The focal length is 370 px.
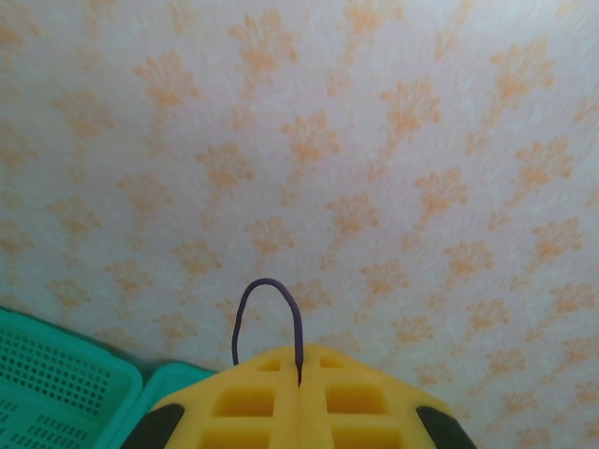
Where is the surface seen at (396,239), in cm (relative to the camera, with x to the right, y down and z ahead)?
(10.6, 1.6, 40.9)

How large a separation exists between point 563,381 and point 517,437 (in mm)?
138

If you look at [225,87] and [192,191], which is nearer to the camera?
[225,87]

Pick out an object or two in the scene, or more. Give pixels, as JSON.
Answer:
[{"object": "thin dark cable", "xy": [268, 282]}]

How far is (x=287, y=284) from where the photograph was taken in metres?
0.449

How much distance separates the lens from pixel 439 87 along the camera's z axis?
0.329 metres

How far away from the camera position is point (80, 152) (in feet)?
1.227

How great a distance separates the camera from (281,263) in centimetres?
43.3

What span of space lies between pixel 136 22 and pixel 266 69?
0.379 ft

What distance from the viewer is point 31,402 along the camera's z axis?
496 mm

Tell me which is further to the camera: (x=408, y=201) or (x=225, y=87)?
(x=408, y=201)

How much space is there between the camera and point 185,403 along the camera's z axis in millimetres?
64

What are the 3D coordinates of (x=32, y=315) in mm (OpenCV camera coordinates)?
(-363, 125, 497)

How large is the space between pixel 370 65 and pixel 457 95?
8.2cm

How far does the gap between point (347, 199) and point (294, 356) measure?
31.3 centimetres

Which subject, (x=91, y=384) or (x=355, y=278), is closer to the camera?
(x=355, y=278)

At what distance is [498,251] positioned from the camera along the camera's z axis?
41.1 cm

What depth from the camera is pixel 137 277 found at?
1.487ft
